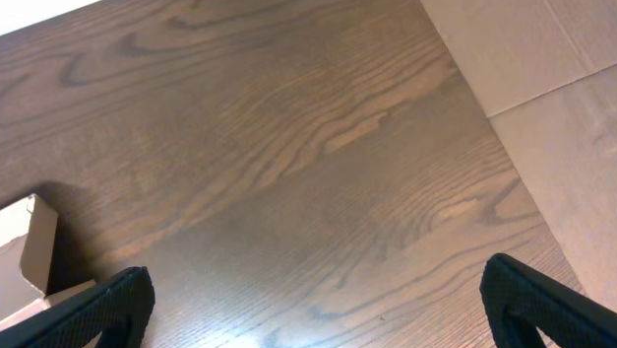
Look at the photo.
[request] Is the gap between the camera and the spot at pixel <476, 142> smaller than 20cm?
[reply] no
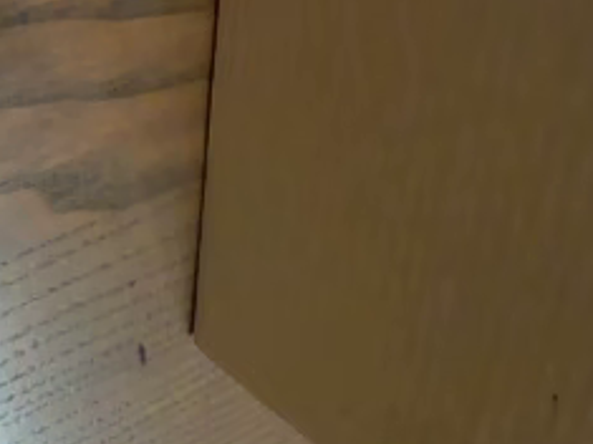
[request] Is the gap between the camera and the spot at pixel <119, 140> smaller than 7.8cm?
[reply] no
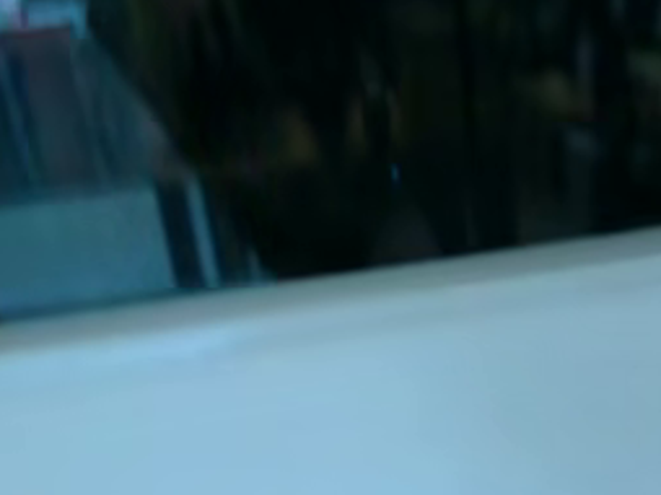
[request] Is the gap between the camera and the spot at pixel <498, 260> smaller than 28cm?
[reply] no
